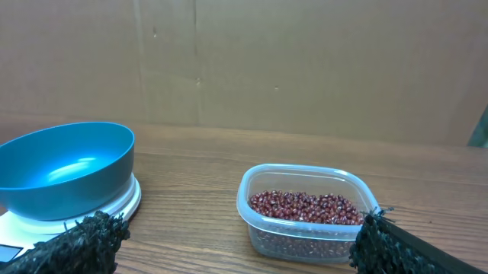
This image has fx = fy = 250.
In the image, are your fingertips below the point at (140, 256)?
No.

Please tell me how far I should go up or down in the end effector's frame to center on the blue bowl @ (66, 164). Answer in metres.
The up/down offset of the blue bowl @ (66, 164) from the tool axis, in the gripper's own frame, is 0.125 metres down.

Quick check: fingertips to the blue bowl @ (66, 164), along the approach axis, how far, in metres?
It's 0.251 metres.

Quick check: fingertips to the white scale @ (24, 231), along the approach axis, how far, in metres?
It's 0.139 metres.

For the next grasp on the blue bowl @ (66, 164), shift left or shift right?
My answer: left.

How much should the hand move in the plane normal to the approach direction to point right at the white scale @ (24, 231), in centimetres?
Go 25.2 centimetres to the left and 14.9 centimetres down.

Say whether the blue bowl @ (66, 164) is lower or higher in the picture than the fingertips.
In the picture, the blue bowl @ (66, 164) appears higher than the fingertips.

